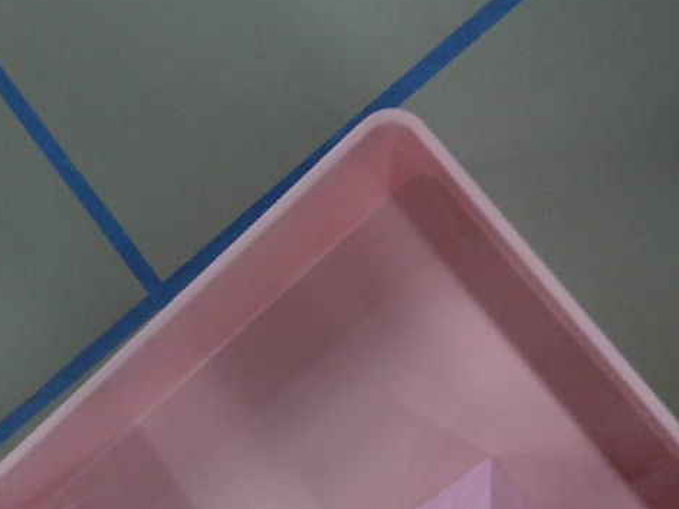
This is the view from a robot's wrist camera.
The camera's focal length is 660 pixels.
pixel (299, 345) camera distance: 31.0cm
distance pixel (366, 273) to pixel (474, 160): 7.0cm
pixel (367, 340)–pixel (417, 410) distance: 3.9cm
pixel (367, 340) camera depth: 30.3cm
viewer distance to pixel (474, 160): 29.2cm
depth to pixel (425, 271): 29.6cm
